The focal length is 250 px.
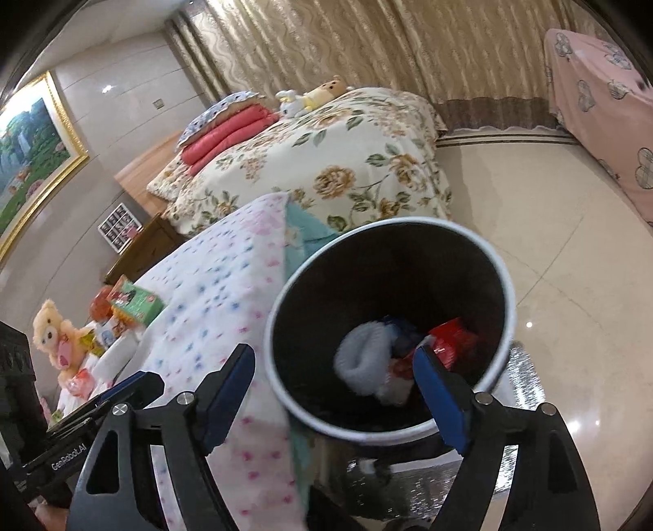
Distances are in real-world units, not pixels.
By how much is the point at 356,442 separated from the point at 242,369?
8.2 cm

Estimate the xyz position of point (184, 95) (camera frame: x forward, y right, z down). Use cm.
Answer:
(153.3, -135.7, -169.9)

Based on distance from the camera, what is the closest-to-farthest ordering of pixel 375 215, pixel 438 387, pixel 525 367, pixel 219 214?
pixel 438 387, pixel 525 367, pixel 375 215, pixel 219 214

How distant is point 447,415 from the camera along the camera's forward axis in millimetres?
73

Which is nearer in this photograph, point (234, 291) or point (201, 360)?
point (201, 360)

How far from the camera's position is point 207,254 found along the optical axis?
333 mm

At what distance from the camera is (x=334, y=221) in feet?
3.028

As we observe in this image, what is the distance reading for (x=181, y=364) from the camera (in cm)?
20.4

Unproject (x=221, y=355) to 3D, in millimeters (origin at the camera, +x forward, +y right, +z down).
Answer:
(189, -92, 62)

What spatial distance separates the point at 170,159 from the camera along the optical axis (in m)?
1.440

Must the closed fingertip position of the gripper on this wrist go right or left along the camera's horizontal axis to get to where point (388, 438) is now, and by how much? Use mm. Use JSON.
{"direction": "right", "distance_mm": 30}

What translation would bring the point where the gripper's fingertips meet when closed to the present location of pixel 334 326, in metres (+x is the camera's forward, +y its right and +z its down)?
(0.145, 0.001, 0.014)

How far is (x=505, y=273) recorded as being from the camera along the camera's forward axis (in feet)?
0.486

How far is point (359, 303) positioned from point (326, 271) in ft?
0.194

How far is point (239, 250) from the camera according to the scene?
0.293 metres

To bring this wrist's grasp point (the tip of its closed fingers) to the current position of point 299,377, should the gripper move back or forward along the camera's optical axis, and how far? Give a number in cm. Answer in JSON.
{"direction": "forward", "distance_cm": 7.6}

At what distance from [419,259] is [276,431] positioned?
0.677ft

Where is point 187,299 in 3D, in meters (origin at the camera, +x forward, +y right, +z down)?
(0.274, -0.178, 0.023)

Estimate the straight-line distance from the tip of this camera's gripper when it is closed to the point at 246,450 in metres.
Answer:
0.093

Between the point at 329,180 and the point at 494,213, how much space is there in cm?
63.9

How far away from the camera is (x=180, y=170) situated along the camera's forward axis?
4.603 feet

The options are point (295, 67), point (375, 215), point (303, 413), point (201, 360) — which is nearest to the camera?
point (303, 413)

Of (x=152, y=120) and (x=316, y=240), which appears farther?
(x=152, y=120)

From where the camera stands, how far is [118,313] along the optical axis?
298 mm

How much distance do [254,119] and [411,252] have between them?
4.363ft

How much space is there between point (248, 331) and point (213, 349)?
0.038m

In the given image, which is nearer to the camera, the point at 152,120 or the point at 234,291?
the point at 234,291
